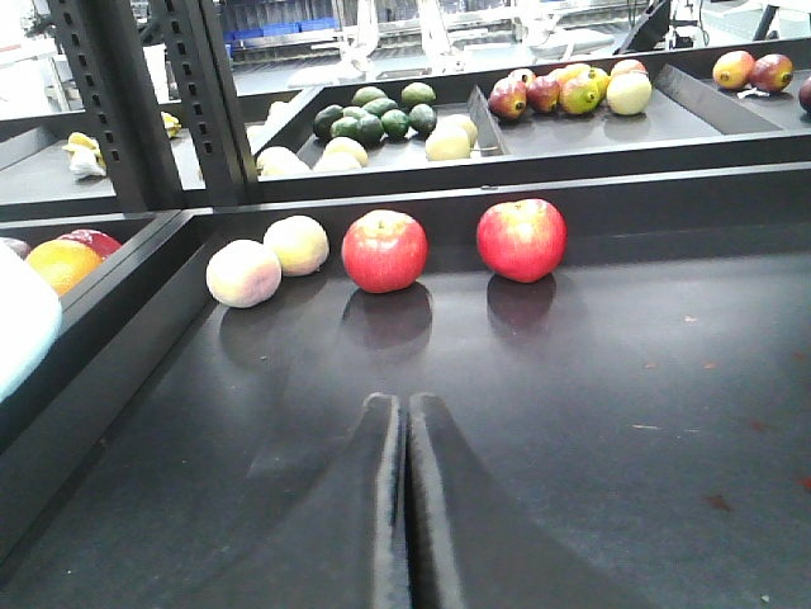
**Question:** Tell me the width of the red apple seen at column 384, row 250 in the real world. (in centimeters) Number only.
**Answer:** 9.6

